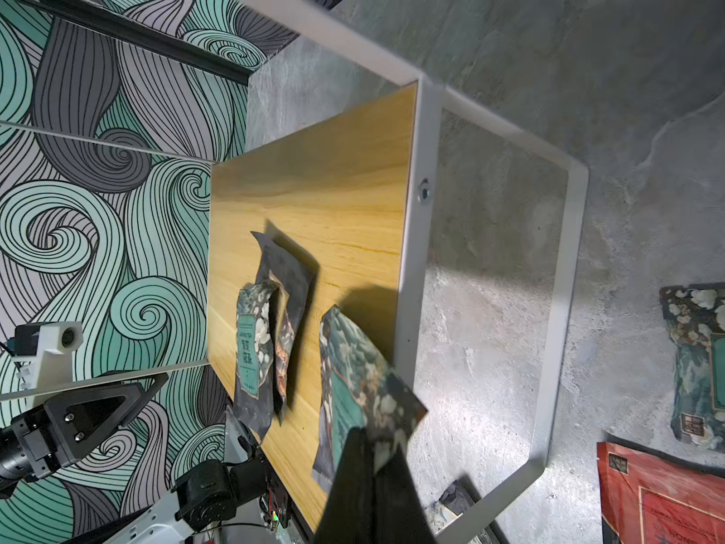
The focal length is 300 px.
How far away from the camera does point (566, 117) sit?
0.20m

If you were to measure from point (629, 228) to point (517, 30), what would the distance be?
155 mm

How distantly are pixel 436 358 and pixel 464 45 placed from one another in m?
0.26

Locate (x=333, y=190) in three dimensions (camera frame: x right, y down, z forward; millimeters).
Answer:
(-13, -34, 136)

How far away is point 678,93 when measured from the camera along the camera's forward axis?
16.0cm

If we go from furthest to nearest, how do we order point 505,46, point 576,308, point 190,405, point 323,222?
point 190,405 > point 505,46 > point 576,308 > point 323,222

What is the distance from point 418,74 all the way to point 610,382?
0.672 ft

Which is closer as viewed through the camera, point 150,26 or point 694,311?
point 694,311

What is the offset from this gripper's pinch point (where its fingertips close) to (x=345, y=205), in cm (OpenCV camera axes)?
(-0.9, -7.6, 3.4)

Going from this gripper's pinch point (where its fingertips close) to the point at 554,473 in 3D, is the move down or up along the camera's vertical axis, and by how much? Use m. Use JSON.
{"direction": "down", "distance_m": 0.084}

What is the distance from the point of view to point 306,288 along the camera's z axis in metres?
0.15

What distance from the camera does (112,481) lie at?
720 mm

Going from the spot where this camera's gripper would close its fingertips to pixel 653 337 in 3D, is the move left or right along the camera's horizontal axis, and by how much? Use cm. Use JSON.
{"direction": "right", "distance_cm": 16.4}

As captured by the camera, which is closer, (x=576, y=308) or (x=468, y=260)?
(x=576, y=308)

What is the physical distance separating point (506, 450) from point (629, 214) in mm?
181

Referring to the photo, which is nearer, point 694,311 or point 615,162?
point 694,311

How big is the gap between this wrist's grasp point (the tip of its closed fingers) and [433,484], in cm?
25.9

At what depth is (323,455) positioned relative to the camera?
0.13 meters

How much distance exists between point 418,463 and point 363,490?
0.29 meters

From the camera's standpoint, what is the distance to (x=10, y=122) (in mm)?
535

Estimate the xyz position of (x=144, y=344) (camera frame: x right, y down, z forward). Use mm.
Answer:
(-502, 156, 713)

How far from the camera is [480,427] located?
259 mm

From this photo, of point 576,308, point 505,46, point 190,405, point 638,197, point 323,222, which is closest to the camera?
point 323,222

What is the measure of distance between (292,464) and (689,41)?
30.2 centimetres

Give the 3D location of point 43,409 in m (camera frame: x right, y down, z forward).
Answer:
(-0.325, 0.130, 0.317)

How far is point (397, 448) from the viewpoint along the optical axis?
77 millimetres

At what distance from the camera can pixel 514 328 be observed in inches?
9.13
